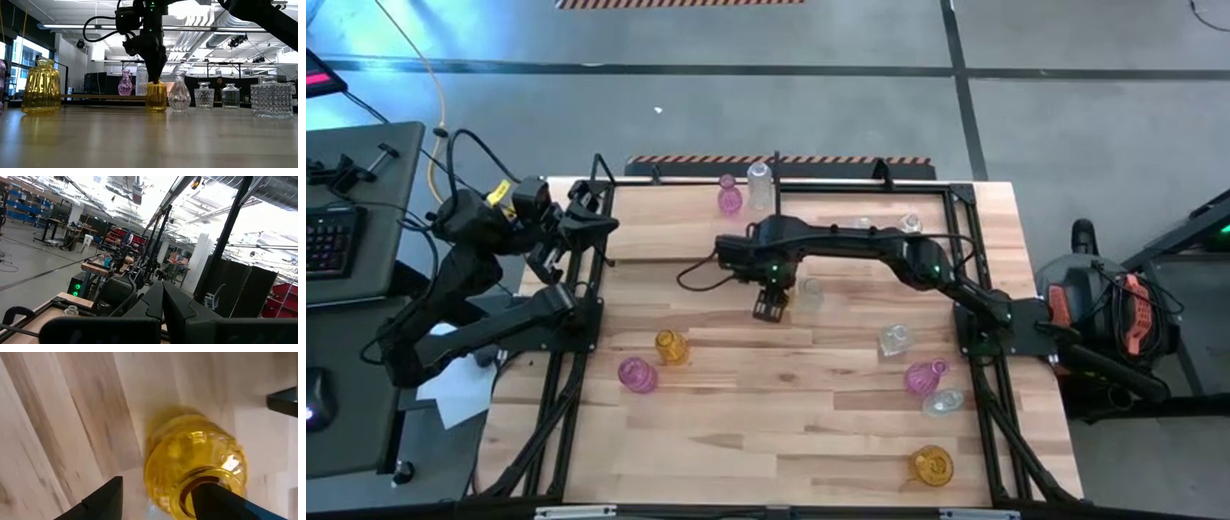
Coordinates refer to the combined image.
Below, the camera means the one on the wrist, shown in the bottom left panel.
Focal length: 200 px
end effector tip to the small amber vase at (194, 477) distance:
0.8 inches
